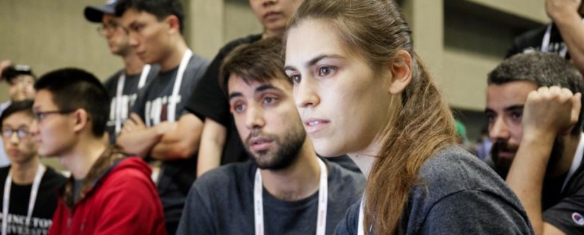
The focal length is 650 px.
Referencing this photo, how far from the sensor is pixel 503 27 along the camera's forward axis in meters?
10.4

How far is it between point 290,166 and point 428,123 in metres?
0.83

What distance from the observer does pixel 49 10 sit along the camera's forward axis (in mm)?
5743

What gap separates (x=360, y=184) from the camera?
6.59 ft

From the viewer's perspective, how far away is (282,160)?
6.29 ft

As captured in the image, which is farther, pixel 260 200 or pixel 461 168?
pixel 260 200

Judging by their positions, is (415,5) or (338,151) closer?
(338,151)

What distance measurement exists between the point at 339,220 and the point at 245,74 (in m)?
0.53

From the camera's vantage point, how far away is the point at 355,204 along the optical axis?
4.66 ft

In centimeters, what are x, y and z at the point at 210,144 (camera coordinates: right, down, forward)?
(-31, 10, 246)

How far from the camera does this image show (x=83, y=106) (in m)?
2.78

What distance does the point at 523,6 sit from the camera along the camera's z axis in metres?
9.39

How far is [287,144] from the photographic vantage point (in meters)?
1.94

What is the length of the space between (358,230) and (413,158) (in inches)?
8.9

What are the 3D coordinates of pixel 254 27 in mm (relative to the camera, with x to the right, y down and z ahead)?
(-407, -995, 7116)

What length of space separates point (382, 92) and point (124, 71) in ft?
8.15

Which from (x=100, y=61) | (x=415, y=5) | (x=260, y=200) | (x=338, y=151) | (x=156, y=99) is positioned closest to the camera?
(x=338, y=151)

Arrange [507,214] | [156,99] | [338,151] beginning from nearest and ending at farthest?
[507,214] → [338,151] → [156,99]

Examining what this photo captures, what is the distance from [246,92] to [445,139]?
3.22ft

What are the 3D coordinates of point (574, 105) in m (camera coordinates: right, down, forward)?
(0.80, -0.03, 1.88)

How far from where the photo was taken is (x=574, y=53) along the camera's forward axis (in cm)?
242

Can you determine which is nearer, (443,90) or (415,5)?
(443,90)

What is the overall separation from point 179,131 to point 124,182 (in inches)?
15.2
